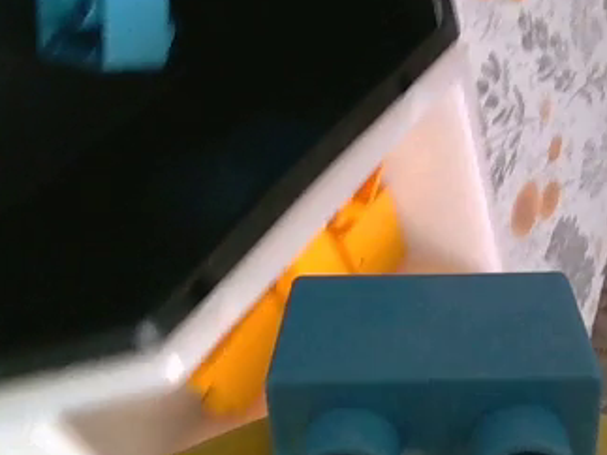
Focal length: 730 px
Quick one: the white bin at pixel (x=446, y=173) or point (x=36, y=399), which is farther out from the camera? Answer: white bin at pixel (x=446, y=173)
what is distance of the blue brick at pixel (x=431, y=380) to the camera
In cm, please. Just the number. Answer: 6.5
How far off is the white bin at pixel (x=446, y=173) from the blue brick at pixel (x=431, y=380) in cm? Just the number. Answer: 21.7
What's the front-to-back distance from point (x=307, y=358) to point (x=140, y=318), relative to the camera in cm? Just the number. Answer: 10.0
